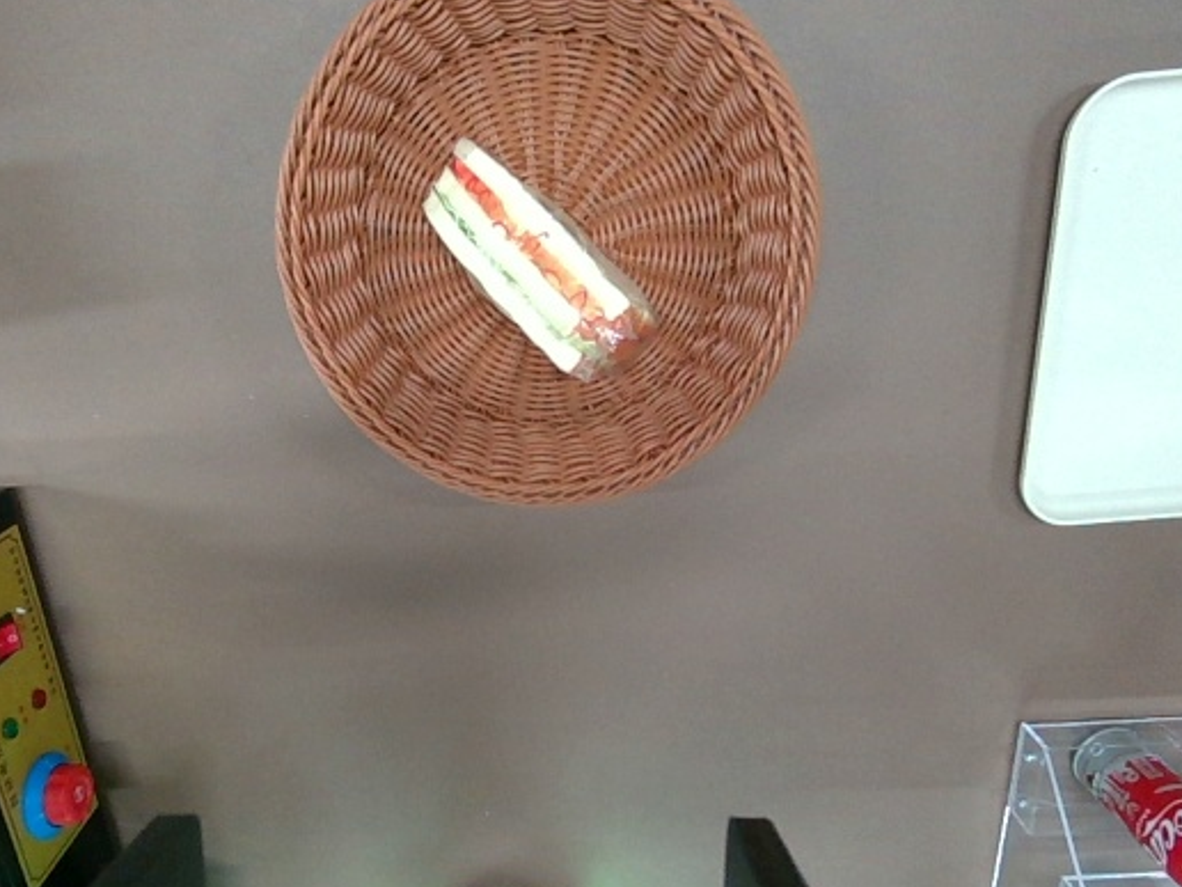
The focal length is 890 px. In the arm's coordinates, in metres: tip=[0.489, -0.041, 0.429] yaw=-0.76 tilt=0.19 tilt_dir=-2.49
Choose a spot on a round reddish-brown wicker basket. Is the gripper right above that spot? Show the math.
Round reddish-brown wicker basket: pixel (369, 326)
Where the gripper would land: (533, 396)
Gap right in the image ≈ -0.098 m
Gap up in the image ≈ 0.045 m
Image right, in the arm's axes = (cos(yaw), sin(yaw)) = (cos(-0.76), sin(-0.76)) = (0.725, -0.689)
Image up, in the arm's axes = (-sin(yaw), cos(yaw)) = (0.689, 0.725)
Move = gap right × image right + gap up × image up = -0.098 × (0.725, -0.689) + 0.045 × (0.689, 0.725) = (-0.040, 0.100) m
Goal = tip + move = (0.489, -0.041) + (-0.040, 0.100) = (0.449, 0.059) m
Distance to move = √((-0.040)² + 0.100²) = 0.108 m
Lined up (within 0.02 m)? 0.108 ≥ 0.02, so no
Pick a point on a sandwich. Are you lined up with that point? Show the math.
Sandwich: pixel (537, 260)
Where the gripper would land: (533, 396)
Gap right in the image ≈ 0.006 m
Gap up in the image ≈ 0.085 m
Image right, in the arm's axes = (cos(yaw), sin(yaw)) = (cos(-0.76), sin(-0.76)) = (0.725, -0.689)
Image up, in the arm's axes = (-sin(yaw), cos(yaw)) = (0.689, 0.725)
Move = gap right × image right + gap up × image up = 0.006 × (0.725, -0.689) + 0.085 × (0.689, 0.725) = (0.063, 0.057) m
Goal = tip + move = (0.489, -0.041) + (0.063, 0.057) = (0.552, 0.016) m
Distance to move = √(0.063² + 0.057²) = 0.085 m
Lined up (within 0.02 m)? 0.085 ≥ 0.02, so no
